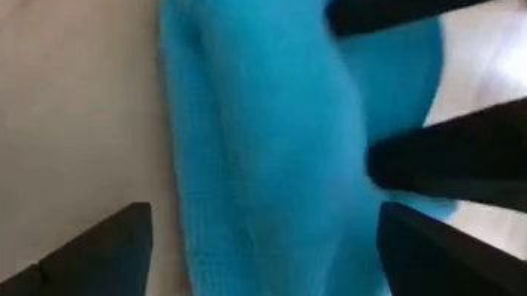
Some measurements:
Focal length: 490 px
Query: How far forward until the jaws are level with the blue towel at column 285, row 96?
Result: around 0.8 centimetres
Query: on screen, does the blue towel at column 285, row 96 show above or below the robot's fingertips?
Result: above
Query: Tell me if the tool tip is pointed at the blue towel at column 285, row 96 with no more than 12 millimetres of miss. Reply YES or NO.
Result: NO
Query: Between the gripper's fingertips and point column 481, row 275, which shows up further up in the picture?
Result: the gripper's fingertips
